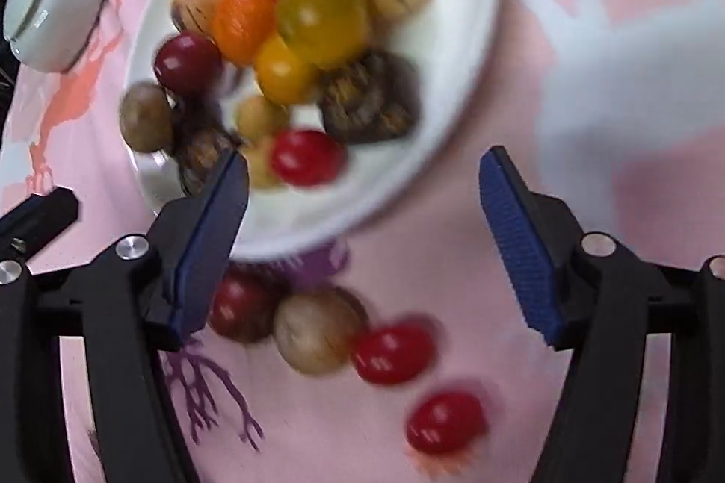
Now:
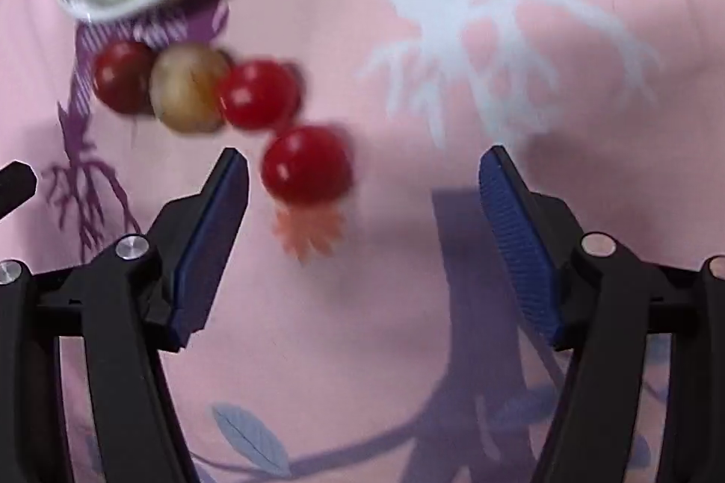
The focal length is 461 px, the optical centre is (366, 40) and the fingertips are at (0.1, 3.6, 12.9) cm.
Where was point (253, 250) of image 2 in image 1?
[385, 466]
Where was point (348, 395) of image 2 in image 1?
out of view
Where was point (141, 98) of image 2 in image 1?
[262, 333]
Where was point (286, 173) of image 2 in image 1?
[432, 437]
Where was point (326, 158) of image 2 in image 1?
[465, 417]
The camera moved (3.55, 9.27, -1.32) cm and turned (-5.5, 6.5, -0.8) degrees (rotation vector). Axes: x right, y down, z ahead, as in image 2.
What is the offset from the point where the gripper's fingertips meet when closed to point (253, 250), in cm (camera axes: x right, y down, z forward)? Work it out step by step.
Match in image 1: (385, 466)
Lens distortion: too large to triangulate
Depth: about 17.2 cm
Right of the camera: about -4.7 cm
Down from the camera: about 8.7 cm
From the fingertips = (right, down, depth) - fingertips = (-4.7, 8.7, 17.2) - (0.1, 3.6, 12.9) = (-4.8, 5.1, 4.3) cm
Between the fingers? no
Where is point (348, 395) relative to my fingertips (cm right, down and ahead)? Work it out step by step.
Match in image 1: out of view, so can't triangulate
Depth: about 13.6 cm
Right of the camera: about -0.7 cm
Down from the camera: about 13.4 cm
From the fingertips = (right, down, depth) - fingertips = (-0.7, 13.4, 13.6) - (0.1, 3.6, 12.9) = (-0.8, 9.8, 0.7) cm
Between the fingers? no
